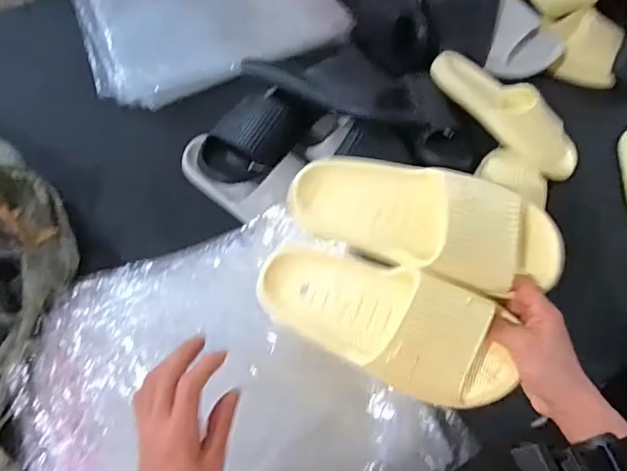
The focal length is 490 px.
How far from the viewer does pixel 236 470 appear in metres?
0.534

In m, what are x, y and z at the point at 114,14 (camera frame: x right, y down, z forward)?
(-0.336, -0.374, 0.837)

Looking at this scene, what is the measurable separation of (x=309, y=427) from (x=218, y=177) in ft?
1.058

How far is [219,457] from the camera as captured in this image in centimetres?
37.6

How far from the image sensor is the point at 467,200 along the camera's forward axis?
1.443 ft

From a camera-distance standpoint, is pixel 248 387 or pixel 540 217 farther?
pixel 248 387

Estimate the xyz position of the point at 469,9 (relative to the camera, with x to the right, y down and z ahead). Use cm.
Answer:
(24.4, -35.5, 77.6)

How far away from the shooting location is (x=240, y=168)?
64.8 cm

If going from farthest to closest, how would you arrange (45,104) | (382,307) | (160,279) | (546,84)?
1. (45,104)
2. (546,84)
3. (160,279)
4. (382,307)

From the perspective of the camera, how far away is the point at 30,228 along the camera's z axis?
609 millimetres

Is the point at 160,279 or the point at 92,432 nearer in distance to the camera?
the point at 92,432

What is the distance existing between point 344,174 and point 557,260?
0.208 meters

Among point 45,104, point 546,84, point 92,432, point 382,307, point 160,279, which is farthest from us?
point 45,104

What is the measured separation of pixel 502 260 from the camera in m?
0.440

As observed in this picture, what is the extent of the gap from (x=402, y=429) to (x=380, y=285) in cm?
19.5

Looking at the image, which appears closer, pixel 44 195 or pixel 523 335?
pixel 523 335

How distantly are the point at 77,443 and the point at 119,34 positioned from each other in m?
0.625

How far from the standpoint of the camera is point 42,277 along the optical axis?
2.011 ft

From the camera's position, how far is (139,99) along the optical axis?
30.39 inches

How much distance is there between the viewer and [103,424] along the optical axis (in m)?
0.548

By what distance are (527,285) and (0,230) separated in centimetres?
57.3

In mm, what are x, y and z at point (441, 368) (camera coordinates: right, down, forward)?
(106, 111, 413)

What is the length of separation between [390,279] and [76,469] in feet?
1.298
